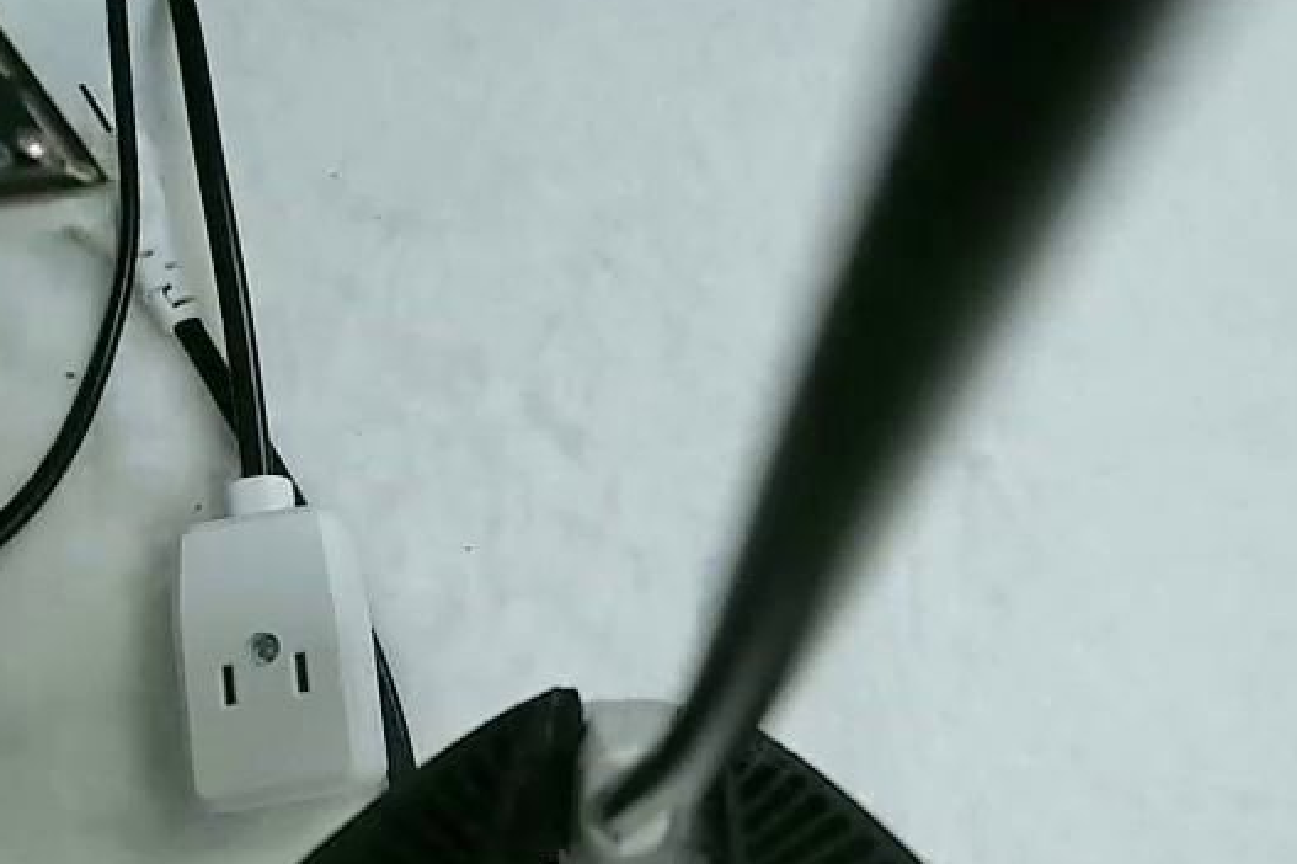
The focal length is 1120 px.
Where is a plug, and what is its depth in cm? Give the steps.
Pixel: (271, 599)
Opposite edges: (256, 479), (291, 799)
Span in pixels = sqrt((291 - 256)**2 + (799 - 479)**2) = 322 px
True span ~ 5.5 cm
Distance from the camera = focal length * true span / span in pixels = 1120 * 5.5 / 322 = 19.1 cm
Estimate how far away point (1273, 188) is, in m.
0.27
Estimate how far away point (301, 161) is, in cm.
23.7
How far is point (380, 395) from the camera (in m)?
0.23
